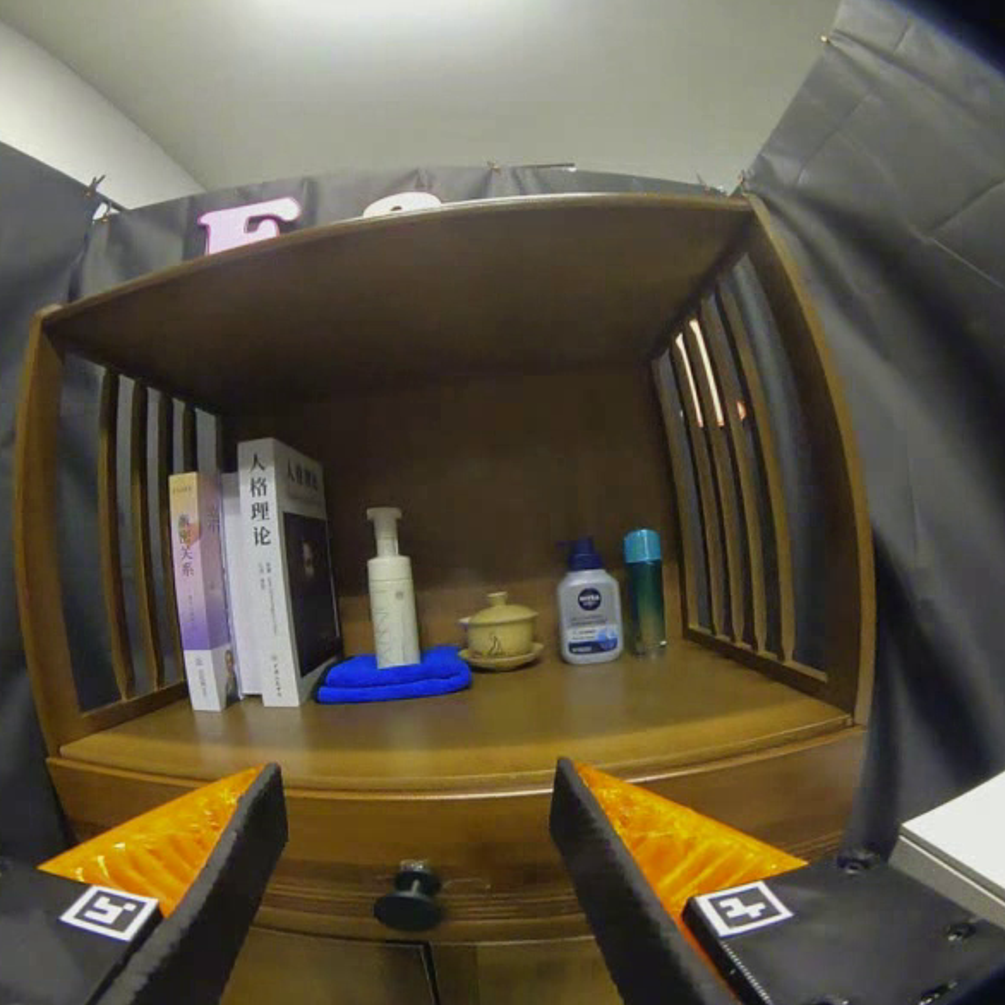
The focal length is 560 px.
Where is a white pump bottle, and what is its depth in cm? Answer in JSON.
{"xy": [386, 566], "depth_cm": 54.6}
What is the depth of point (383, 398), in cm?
66.2
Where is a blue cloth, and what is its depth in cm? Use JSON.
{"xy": [355, 683], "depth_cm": 47.7}
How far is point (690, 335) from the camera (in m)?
0.46
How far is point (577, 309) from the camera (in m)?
0.45
